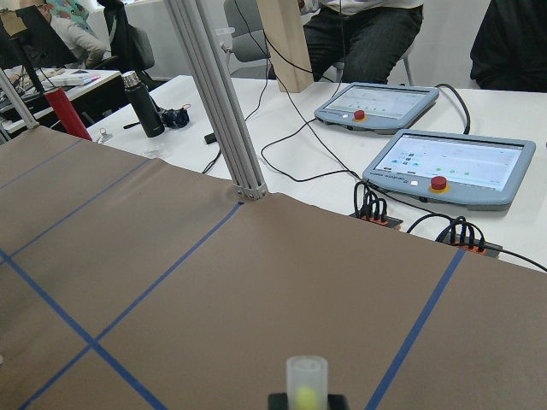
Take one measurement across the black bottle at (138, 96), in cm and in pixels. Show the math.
True size ≈ 23.3 cm
Opposite edges: (127, 71), (156, 135)
Size in the image = √((156 − 127)² + (135 − 71)²) = 70 px
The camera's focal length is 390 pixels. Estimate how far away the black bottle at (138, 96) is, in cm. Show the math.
Depth = focal length × true size / size in the image = 390 × 23.3 / 70 = 129.8 cm
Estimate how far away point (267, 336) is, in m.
0.533
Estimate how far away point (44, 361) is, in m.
0.598
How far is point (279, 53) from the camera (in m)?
1.350
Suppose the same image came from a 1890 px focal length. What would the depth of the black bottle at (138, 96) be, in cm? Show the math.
Depth = focal length × true size / size in the image = 1890 × 23.3 / 70 = 629.1 cm
